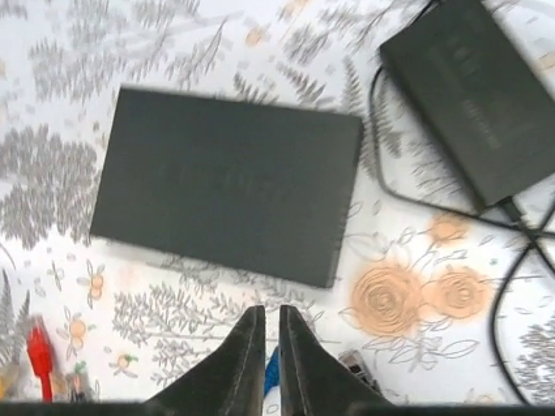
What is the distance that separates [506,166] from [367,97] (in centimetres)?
9.7

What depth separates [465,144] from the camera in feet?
0.86

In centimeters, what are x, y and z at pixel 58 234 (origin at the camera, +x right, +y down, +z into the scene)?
(-15.7, 1.9, 36.6)

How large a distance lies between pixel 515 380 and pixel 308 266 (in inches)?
5.10

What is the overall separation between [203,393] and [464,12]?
256 millimetres

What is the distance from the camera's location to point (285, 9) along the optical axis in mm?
340

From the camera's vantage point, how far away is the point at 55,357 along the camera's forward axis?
1.160 ft

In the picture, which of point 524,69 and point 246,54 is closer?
point 524,69

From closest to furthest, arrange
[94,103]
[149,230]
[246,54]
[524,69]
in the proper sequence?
[524,69]
[149,230]
[246,54]
[94,103]

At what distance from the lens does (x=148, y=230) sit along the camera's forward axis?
318 millimetres

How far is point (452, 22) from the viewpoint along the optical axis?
0.27 m

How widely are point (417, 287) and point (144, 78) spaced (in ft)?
0.75

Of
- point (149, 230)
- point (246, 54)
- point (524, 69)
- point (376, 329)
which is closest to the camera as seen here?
point (524, 69)

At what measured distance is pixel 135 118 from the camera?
33.1cm

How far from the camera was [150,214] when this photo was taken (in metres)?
0.32

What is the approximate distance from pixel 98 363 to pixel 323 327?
0.523 feet

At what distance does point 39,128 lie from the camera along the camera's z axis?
38.2 centimetres

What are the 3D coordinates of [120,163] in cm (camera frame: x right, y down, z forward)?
(-10.0, -2.8, 32.9)

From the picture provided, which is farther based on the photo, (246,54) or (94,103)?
(94,103)

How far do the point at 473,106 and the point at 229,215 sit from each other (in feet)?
0.48

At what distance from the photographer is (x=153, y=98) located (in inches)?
12.95

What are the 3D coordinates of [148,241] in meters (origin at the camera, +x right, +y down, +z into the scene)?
(-0.080, 0.021, 0.317)
